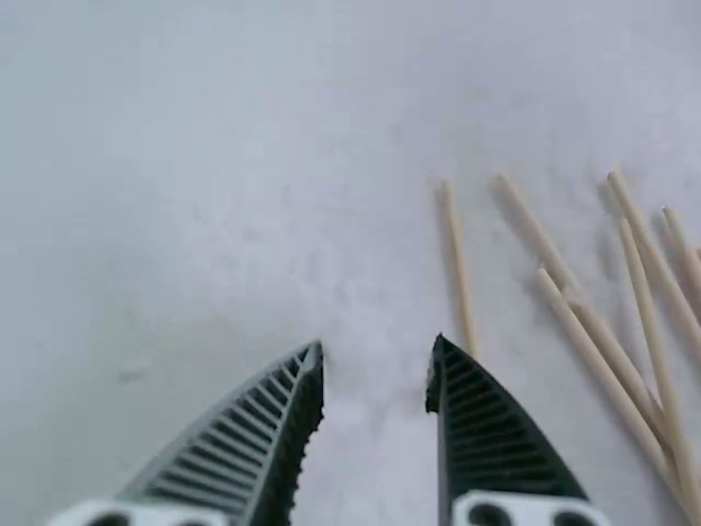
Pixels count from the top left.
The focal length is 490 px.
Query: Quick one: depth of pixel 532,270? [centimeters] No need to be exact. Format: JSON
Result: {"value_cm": 21}
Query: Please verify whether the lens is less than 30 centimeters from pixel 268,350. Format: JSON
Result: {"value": true}
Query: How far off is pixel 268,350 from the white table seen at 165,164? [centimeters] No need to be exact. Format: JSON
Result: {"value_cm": 12}
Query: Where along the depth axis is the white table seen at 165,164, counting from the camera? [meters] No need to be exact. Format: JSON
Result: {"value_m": 0.26}
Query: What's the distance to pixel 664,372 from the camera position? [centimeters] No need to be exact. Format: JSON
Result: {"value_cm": 19}
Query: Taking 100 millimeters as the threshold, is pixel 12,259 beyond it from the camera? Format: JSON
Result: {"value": true}
